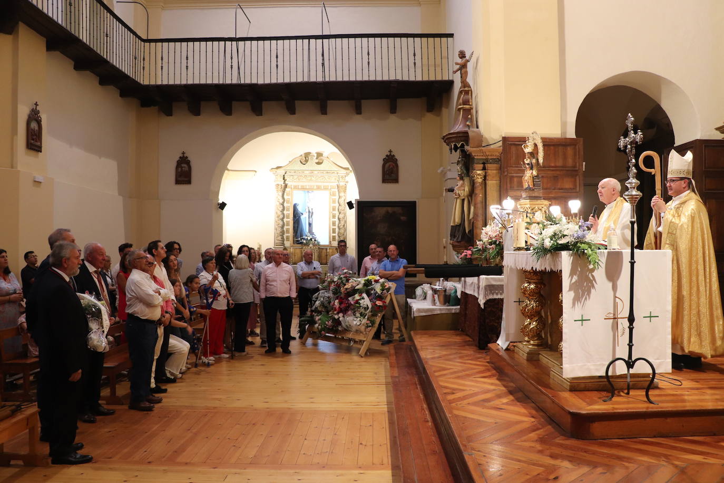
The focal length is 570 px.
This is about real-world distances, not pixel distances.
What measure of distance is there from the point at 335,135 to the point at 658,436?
1001 cm

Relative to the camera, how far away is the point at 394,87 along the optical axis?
453 inches

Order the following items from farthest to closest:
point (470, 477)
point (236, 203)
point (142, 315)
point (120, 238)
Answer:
1. point (236, 203)
2. point (120, 238)
3. point (142, 315)
4. point (470, 477)

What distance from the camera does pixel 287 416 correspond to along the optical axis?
5016 mm

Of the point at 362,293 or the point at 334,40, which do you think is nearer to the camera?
the point at 362,293

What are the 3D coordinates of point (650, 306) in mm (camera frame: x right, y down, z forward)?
(1880, 424, 3709)

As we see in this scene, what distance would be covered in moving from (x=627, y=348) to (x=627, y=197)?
982mm

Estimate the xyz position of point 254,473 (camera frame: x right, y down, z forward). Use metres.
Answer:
(-0.70, 1.52, 3.73)

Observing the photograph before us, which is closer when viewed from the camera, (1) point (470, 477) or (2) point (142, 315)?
(1) point (470, 477)

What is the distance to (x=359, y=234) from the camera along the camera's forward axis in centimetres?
1199

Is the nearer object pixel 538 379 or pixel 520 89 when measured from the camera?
pixel 538 379

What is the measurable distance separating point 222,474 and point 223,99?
31.6 ft

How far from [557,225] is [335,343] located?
4990 millimetres

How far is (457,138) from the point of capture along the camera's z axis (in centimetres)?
825

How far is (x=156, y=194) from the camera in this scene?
1243 cm

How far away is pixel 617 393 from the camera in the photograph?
3668 mm

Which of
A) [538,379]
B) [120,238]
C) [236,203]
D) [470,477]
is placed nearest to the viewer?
[470,477]

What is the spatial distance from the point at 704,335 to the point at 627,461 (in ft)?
6.61

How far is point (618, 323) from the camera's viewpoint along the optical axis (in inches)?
146

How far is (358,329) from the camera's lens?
7793 mm

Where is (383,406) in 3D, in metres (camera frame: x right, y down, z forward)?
(0.20, 1.54, 5.32)

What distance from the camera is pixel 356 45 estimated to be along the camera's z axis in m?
12.8

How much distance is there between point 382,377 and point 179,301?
2572mm
